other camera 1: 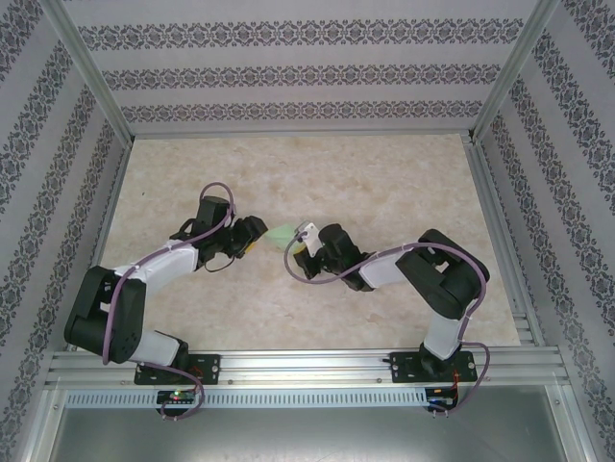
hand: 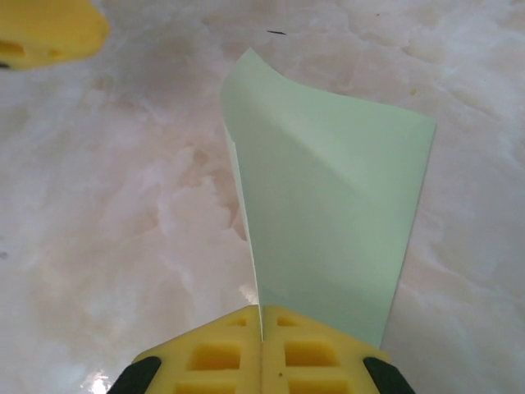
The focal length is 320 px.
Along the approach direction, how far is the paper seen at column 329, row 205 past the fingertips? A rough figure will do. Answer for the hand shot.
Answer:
5 cm
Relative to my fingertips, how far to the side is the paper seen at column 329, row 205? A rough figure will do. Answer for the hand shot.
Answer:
3 cm to the right
